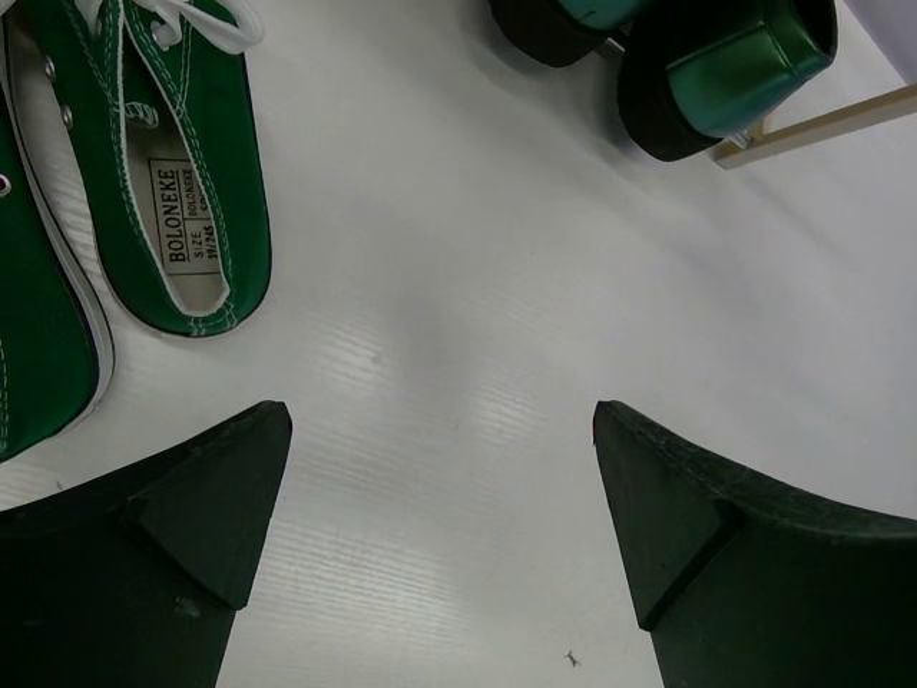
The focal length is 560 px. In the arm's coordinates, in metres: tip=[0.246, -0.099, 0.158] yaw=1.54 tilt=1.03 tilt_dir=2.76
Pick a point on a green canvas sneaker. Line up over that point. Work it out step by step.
Green canvas sneaker: at (148, 72)
Going straight down, the gripper lands at: (300, 396)
Offset right in the picture ≈ -0.070 m
Offset up in the picture ≈ 0.117 m
Picture right, in the arm's axes = (cos(yaw), sin(yaw)) = (cos(1.54), sin(1.54)) = (0.031, 1.000)
Picture up, in the arm's axes = (-sin(yaw), cos(yaw)) = (-1.000, 0.031)
Move = offset right · picture right + offset up · picture up = -0.070 · (0.031, 1.000) + 0.117 · (-1.000, 0.031) = (-0.119, -0.066) m
Goal = tip + move = (0.246, -0.099) + (-0.119, -0.066) = (0.127, -0.165) m
Length of the move = √((-0.119)² + (-0.066)²) = 0.136 m
Lined up before the move (within 0.02 m)? 0.136 ≥ 0.02, so no
